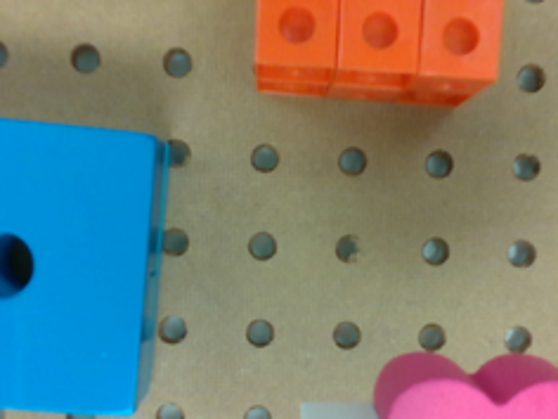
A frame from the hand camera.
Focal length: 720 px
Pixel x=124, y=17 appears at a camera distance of 20 cm.
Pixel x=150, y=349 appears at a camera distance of 19 cm.
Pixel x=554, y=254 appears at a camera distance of 20 cm.
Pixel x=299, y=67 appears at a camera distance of 17 cm.
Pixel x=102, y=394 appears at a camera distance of 17 cm.
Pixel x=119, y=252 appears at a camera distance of 17 cm.
